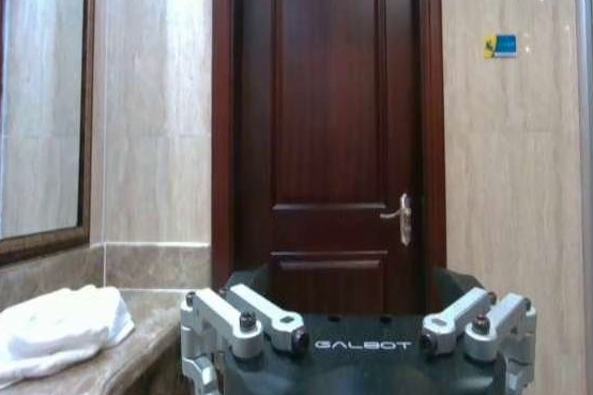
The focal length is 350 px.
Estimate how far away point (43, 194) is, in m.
1.197
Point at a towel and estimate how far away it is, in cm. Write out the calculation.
Pixel: (55, 334)
Opposite edges: (40, 295), (64, 368)
Size in pixels = √((64 - 40)² + (368 - 295)²) = 77 px
True size ≈ 16.2 cm
Distance from the camera = focal length × true size / size in pixels = 350 × 16.2 / 77 = 73.6 cm
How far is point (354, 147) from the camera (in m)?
1.329
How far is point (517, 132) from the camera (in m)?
1.246
